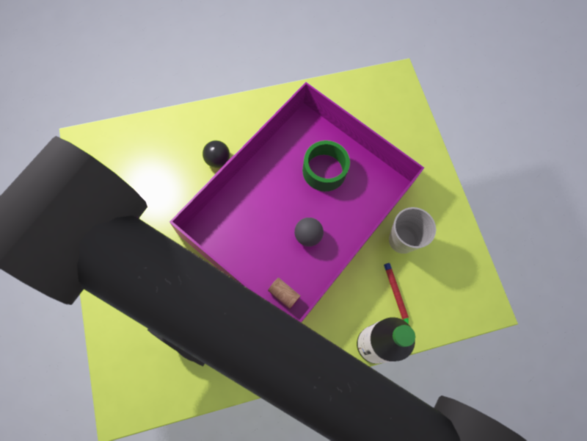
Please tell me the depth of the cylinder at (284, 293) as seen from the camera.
84.9 centimetres
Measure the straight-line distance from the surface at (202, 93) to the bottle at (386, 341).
142.4 centimetres
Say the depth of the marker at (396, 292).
88.2 centimetres
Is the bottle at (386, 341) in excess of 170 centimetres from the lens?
No
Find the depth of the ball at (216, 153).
91.3 centimetres
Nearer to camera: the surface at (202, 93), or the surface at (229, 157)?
The surface at (229, 157)
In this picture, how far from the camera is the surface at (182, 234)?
85.9 centimetres
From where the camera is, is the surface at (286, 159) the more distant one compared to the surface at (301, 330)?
Yes
